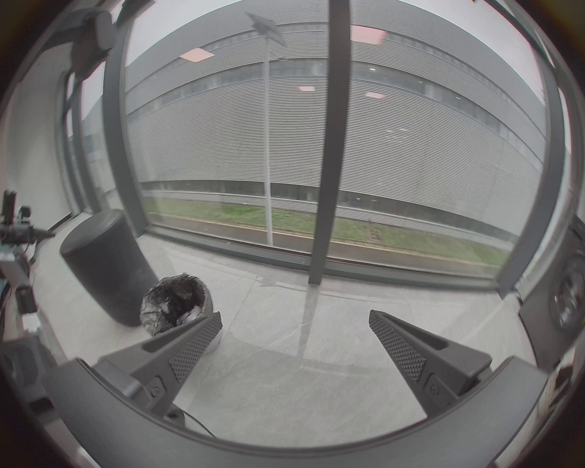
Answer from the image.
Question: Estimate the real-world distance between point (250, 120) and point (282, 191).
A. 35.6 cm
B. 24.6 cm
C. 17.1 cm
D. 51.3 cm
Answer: A

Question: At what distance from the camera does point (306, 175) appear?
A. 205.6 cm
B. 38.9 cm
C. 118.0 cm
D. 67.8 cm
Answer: D

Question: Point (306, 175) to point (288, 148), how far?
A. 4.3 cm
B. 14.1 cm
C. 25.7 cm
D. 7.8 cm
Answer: B

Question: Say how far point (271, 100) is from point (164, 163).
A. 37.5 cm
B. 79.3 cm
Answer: B

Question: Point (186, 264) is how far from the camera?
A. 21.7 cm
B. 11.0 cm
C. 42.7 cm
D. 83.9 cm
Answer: D

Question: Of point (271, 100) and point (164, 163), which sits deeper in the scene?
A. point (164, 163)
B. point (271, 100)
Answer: A

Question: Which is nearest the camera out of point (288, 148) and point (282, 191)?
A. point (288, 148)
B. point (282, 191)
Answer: A

